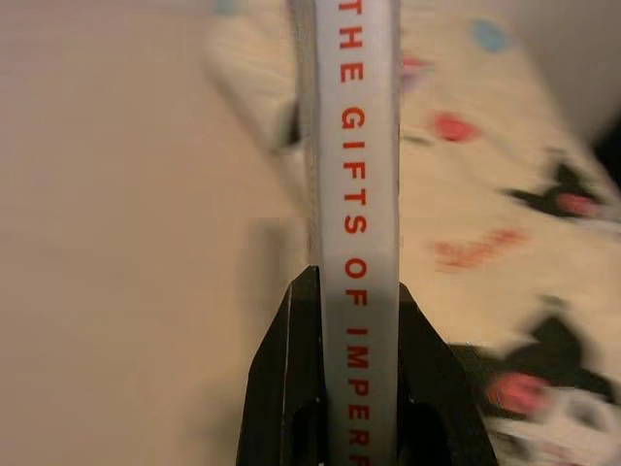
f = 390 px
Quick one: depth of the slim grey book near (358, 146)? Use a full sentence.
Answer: The distance from the camera to the slim grey book near (358, 146) is 6.3cm.
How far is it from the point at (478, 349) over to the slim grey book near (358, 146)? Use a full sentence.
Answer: Going straight from the point at (478, 349) to the slim grey book near (358, 146) covers 39.8cm.
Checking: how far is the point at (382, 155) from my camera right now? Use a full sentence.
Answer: The depth of the point at (382, 155) is 6.3cm.
